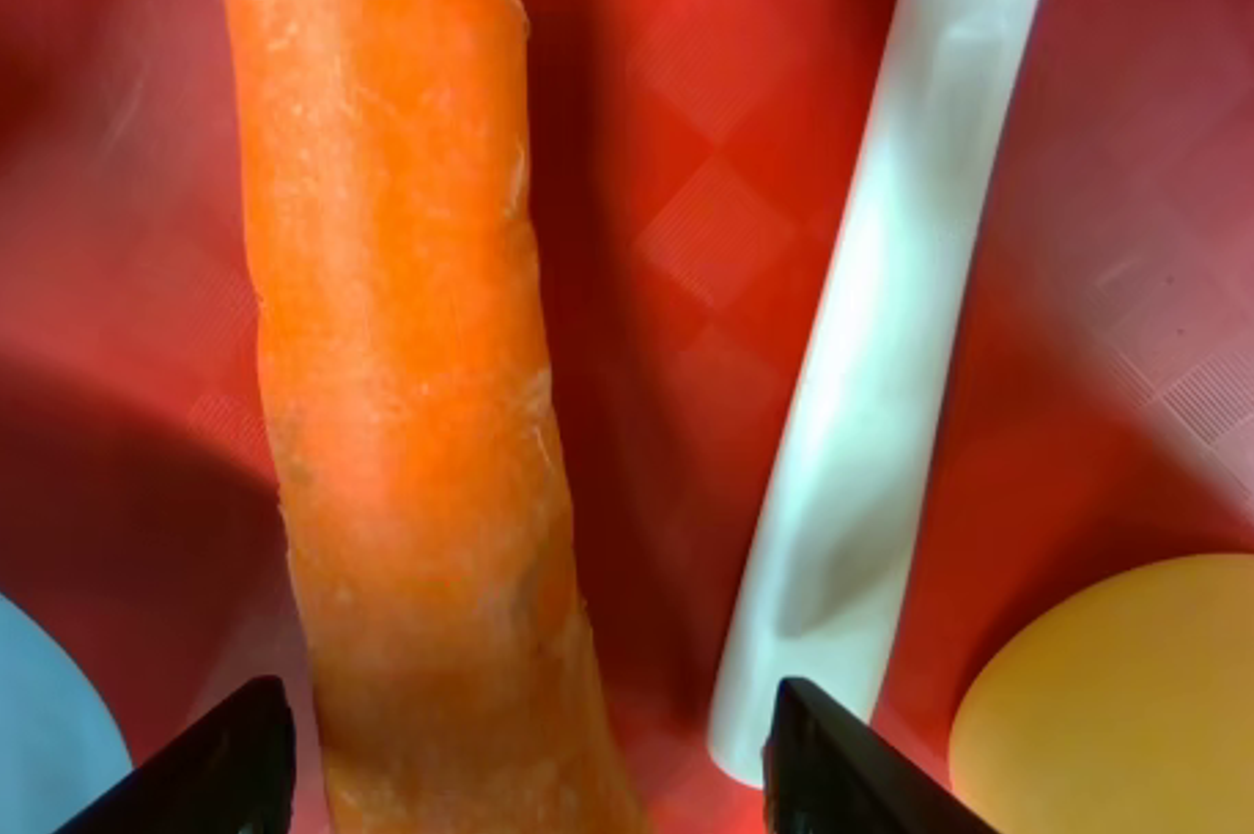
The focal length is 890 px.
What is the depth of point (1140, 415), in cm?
10.3
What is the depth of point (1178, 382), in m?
0.101
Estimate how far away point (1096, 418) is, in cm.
10.2
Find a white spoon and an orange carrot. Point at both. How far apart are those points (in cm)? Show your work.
White spoon: pixel (895, 379), depth ≈ 8.9 cm
Orange carrot: pixel (415, 407), depth ≈ 7.0 cm
Difference in the image plane ≈ 4.6 cm
Depth difference = 8.9 − 7.0 = 1.9 cm
Straight-line distance = √(difference in the image plane² + depth difference²) = √(4.6² + 1.9²) = 5.0 cm
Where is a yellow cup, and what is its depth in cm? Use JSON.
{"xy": [1197, 733], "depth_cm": 9.2}
